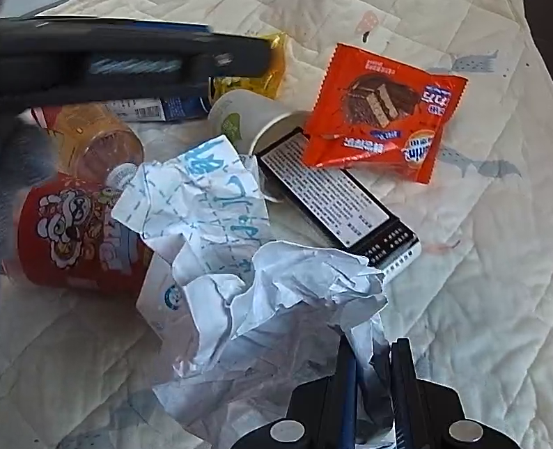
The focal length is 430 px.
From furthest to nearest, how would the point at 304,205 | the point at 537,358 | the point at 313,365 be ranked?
the point at 304,205, the point at 537,358, the point at 313,365

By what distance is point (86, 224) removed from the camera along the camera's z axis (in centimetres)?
23.8

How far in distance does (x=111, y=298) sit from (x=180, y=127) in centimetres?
18.6

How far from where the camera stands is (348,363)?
9.9 cm

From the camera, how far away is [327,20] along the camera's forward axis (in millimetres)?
367

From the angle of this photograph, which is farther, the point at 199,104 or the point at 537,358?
the point at 199,104

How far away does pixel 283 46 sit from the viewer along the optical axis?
1.290 ft

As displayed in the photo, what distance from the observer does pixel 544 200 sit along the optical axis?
0.280m

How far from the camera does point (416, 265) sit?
0.868 ft

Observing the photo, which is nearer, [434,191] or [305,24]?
[434,191]

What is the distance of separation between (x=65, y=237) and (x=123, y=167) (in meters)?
0.083

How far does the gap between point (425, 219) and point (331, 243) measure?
0.234 feet

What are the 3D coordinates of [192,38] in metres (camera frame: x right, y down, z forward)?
(-0.027, -0.054, 0.116)

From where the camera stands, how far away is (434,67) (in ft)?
1.218

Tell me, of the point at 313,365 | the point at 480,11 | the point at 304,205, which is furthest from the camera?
the point at 480,11

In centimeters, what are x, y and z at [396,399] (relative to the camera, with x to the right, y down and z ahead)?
(2.6, 4.0, 9.0)

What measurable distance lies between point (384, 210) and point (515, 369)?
0.428 feet

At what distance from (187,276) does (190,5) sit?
409 millimetres

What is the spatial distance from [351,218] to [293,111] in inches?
3.14

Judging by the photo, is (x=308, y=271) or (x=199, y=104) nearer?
(x=308, y=271)

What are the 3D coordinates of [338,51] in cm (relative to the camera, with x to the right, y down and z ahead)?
(3.1, -9.8, 22.7)

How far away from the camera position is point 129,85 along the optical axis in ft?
0.358

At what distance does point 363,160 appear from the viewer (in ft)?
0.876
